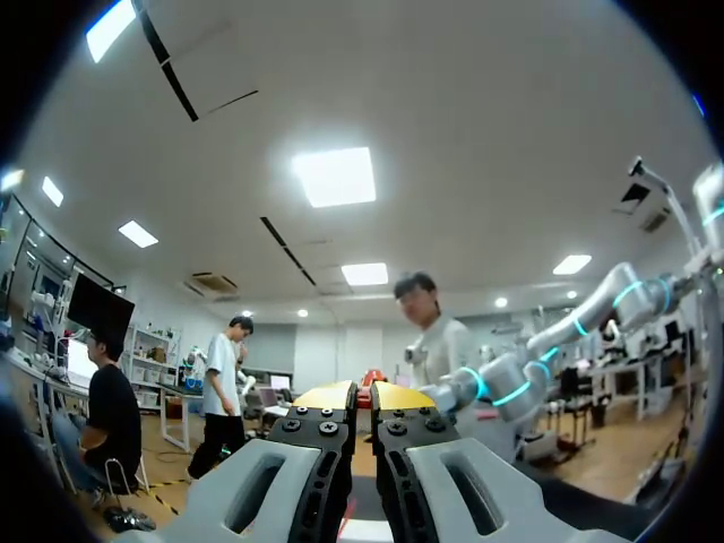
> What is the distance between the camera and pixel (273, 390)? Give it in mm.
around 2338 millimetres
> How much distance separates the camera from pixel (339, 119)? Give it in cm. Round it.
around 135 centimetres
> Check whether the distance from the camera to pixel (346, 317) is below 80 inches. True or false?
false
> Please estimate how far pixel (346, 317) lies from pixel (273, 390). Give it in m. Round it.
around 2.77 metres
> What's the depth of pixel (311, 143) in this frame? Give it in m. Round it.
around 1.51 metres
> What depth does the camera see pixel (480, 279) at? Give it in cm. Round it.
around 376 centimetres
